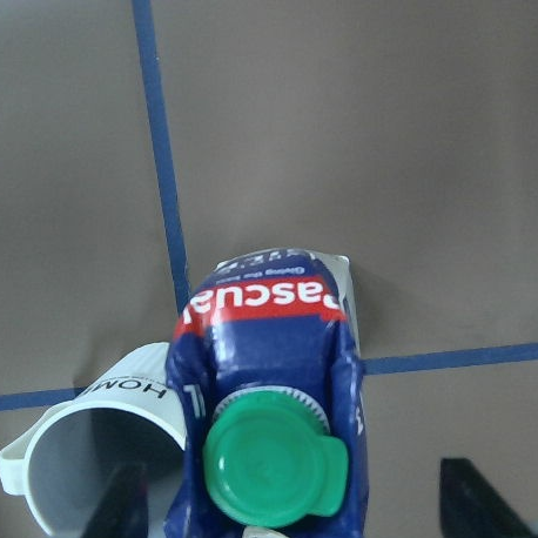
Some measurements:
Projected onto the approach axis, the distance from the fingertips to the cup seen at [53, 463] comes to 9 centimeters.
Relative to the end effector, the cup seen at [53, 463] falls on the left.
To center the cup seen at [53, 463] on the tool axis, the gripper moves 10 centimeters left and 4 centimeters down.
